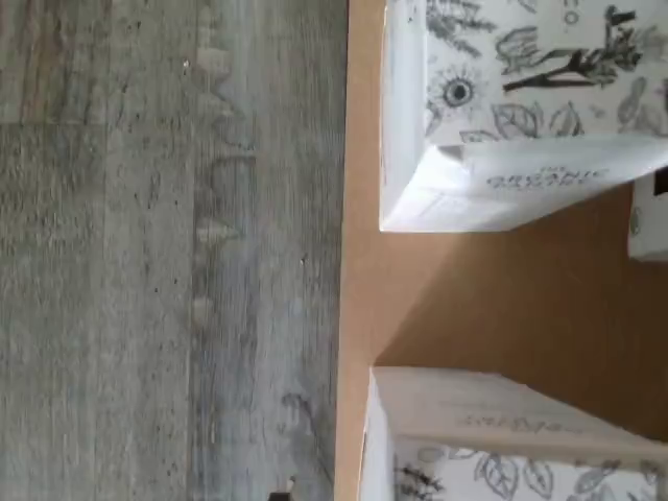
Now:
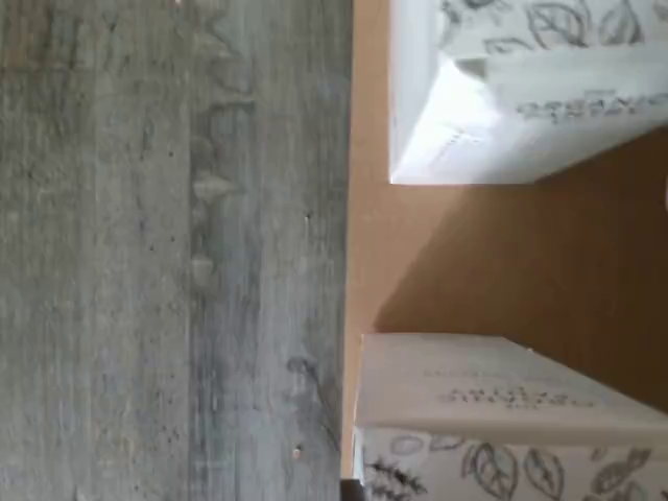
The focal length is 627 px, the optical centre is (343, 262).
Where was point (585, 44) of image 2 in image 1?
[538, 135]
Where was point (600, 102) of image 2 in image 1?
[554, 176]
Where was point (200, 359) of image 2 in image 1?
[200, 395]
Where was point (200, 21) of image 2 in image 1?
[206, 83]
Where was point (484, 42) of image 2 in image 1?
[460, 133]
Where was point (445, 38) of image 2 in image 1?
[429, 129]
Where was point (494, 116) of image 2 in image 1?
[469, 185]
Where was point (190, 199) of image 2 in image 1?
[193, 244]
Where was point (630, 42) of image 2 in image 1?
[573, 134]
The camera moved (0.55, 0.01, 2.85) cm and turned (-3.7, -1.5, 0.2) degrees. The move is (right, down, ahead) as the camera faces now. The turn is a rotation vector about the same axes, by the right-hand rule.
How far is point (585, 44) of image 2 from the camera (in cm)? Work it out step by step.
Same point in image 1: (538, 135)
Lens distortion: small
With the camera's turn undone = (538, 135) rotated by (3.7, 1.5, -0.2) degrees = (559, 90)
Disparity in y = 90 - 44 = 46 px
Pixels from centre = 90 - 262 = -172 px
Depth = (focal length * move down - pixels from centre * move ahead) / disparity = (627 * 0.01 - (-172) * 2.85) / 46 = (6.27 - (-490.2)) / 46 = 496.47 / 46 = 10.8 cm
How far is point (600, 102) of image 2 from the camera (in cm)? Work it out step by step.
Same point in image 1: (554, 176)
Lens distortion: small
With the camera's turn undone = (554, 176) rotated by (3.7, 1.5, -0.2) degrees = (575, 133)
Disparity in y = 133 - 102 = 31 px
Pixels from centre = 133 - 262 = -129 px
Depth = (focal length * move down - pixels from centre * move ahead) / disparity = (627 * 0.01 - (-129) * 2.85) / 31 = (6.27 - (-367.65)) / 31 = 373.92 / 31 = 12.1 cm
